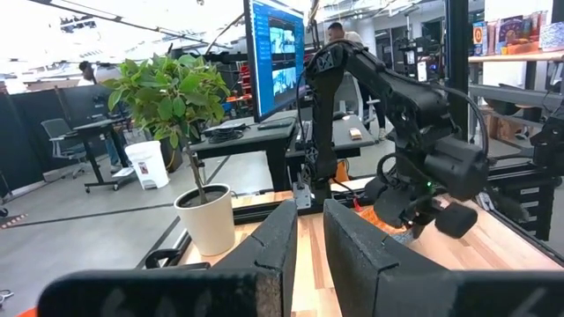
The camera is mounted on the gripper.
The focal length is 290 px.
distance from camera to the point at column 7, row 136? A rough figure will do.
approx. 393 cm
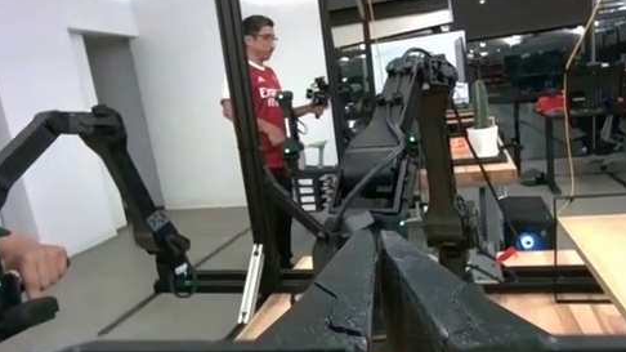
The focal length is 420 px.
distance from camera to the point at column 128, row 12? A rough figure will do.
approx. 416 cm
